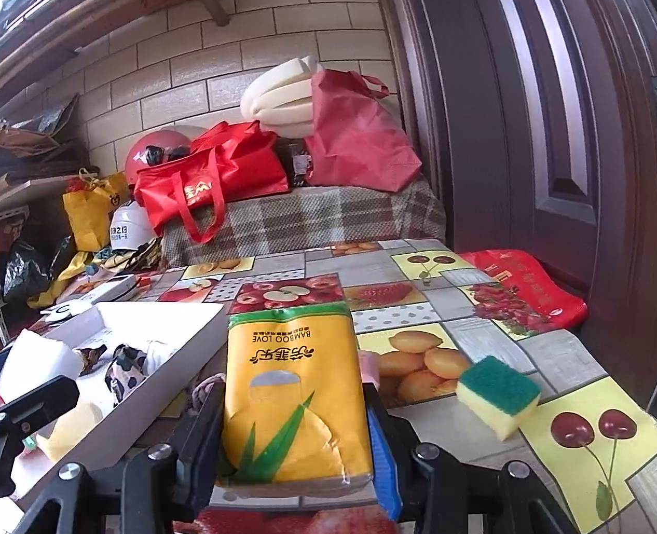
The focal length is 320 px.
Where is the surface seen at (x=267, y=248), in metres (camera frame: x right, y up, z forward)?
(-0.152, 0.048, 0.794)

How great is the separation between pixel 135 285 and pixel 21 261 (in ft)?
2.212

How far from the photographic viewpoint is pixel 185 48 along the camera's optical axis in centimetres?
91.5

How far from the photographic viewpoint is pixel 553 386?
209 millimetres

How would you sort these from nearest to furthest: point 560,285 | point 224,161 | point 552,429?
point 552,429, point 560,285, point 224,161

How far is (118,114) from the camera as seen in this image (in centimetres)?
95.6

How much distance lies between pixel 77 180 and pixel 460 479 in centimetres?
116.3

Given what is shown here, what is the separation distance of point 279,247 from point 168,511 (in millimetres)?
756

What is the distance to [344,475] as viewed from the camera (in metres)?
0.080

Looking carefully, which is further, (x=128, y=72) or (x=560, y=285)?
(x=128, y=72)

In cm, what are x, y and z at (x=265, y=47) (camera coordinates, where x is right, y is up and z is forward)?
(-19.7, 80.5, 94.7)

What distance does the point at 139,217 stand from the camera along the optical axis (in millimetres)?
849

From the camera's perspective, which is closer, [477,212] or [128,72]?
[477,212]

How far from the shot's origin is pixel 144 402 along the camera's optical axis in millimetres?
205

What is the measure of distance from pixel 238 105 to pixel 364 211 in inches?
25.23

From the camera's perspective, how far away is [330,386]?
100 millimetres

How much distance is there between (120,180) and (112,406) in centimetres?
100.4

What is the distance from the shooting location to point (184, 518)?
2.05 inches

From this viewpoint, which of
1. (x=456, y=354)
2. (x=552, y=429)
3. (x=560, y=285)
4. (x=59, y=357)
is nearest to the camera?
(x=59, y=357)

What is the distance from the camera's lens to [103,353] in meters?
0.306

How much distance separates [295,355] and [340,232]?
2.215ft

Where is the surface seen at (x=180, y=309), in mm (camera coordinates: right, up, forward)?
(-179, -49, 357)

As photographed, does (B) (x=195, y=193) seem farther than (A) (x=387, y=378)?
Yes
